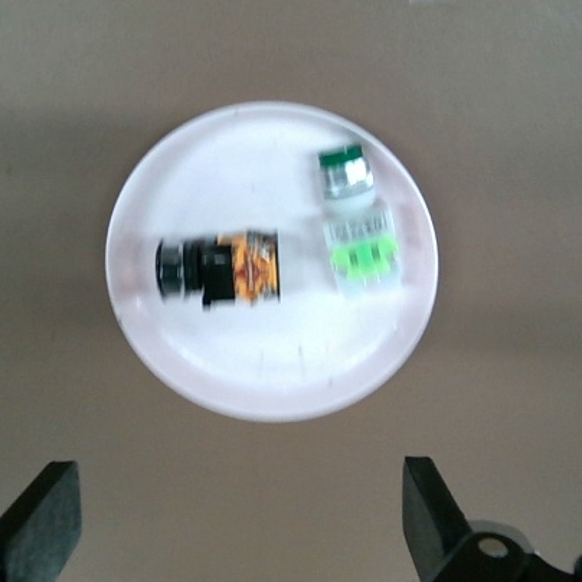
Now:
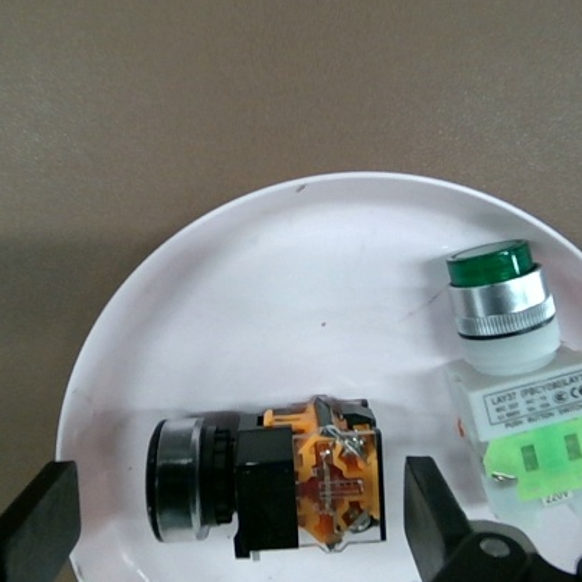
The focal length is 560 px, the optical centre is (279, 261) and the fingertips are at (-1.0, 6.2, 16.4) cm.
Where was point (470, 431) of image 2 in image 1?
[326, 246]
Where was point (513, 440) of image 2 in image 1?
[345, 250]
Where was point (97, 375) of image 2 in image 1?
[125, 216]
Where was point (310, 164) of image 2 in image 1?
[245, 93]
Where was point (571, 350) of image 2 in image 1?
[381, 203]
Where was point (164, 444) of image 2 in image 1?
[164, 253]
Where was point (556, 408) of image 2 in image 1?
[367, 234]
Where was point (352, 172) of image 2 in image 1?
[268, 101]
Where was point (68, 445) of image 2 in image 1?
[111, 255]
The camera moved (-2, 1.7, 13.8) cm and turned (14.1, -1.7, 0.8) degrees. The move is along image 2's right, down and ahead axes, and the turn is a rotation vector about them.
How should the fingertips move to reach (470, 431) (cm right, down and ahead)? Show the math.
Same point in image 1: (326, 246)
Lens distortion: small
Corrected for the turn = (326, 246) rotated by (-14.1, 1.7, -0.8) degrees = (345, 385)
Parallax in x = 345 - 470 = -125 px
Pixels from centre = 345 - 279 = 66 px
Depth = (focal length * move right - pixels from centre * move ahead) / parallax = (560 * (-2) - 66 * 13.8) / (-125) = (-1120 - 910.8) / (-125) = -2030.8 / (-125) = 16.2 cm
Right of the camera = (x - centre x) * depth / focal length = (470 - 279) * 16.2 / 560 = 5.5 cm
Down from the camera = (y - centre y) * depth / focal length = (431 - 261) * 16.2 / 560 = 4.9 cm
Offset = (right, down, depth) - fingertips = (5.5, 4.9, 16.2) - (-1.0, 6.2, 16.4) = (6.5, -1.3, -0.2) cm
Is that point where the fingertips would close? no
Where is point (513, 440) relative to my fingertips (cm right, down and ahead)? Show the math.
Same point in image 1: (345, 250)
Lens distortion: small
Corrected for the turn = (345, 250) rotated by (-14.1, 1.7, -0.8) degrees = (365, 389)
Parallax in x = 365 - 513 = -148 px
Pixels from centre = 365 - 279 = 86 px
Depth = (focal length * move right - pixels from centre * move ahead) / parallax = (560 * (-2) - 86 * 13.8) / (-148) = (-1120 - 1186.8) / (-148) = -2306.8 / (-148) = 15.6 cm
Right of the camera = (x - centre x) * depth / focal length = (513 - 279) * 15.6 / 560 = 6.5 cm
Down from the camera = (y - centre y) * depth / focal length = (440 - 261) * 15.6 / 560 = 5.0 cm
Offset = (right, down, depth) - fingertips = (6.5, 5.0, 15.6) - (-1.0, 6.2, 16.4) = (7.5, -1.2, -0.8) cm
Is that point where the fingertips would close? no
